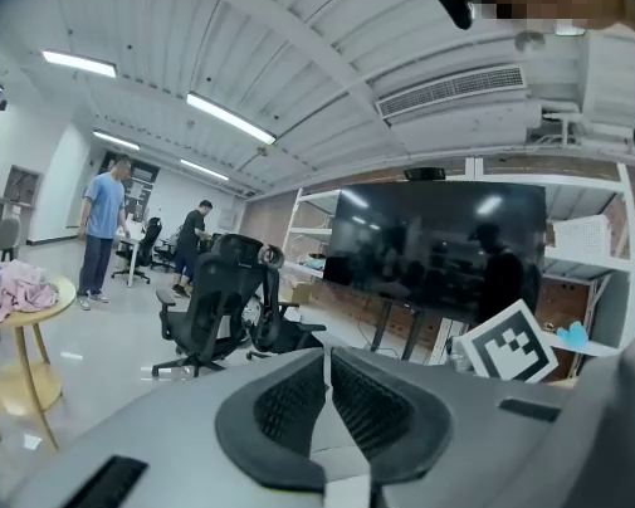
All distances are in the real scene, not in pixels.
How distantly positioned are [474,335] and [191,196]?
20.022 ft

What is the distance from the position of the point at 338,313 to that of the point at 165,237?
505.1 cm

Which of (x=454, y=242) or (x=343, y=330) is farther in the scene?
(x=343, y=330)

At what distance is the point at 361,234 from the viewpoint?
1151mm

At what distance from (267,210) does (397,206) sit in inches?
163.75

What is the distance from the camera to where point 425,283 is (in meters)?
0.853

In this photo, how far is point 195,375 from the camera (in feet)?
3.452

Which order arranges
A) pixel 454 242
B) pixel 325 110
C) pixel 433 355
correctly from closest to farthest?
1. pixel 454 242
2. pixel 433 355
3. pixel 325 110

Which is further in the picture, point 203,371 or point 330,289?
point 330,289

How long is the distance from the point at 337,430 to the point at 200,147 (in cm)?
510.6

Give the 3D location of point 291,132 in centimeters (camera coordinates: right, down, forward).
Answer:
(-41.7, -185.0, 260.8)

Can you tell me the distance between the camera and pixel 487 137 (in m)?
1.183

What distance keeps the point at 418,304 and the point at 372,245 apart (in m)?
0.423

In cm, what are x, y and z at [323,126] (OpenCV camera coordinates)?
(6.8, -173.3, 229.4)

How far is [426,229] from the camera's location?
888 millimetres

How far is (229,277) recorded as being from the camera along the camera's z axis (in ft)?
3.553

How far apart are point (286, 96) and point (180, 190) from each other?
4.274 meters

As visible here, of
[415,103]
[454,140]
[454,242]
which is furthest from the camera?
[454,140]

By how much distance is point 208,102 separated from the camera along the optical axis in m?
1.651

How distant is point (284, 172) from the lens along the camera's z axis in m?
4.060

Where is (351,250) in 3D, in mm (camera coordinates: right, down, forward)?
(214, -21, 1182)

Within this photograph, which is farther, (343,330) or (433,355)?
(343,330)

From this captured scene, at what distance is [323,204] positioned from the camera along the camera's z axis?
2.354m
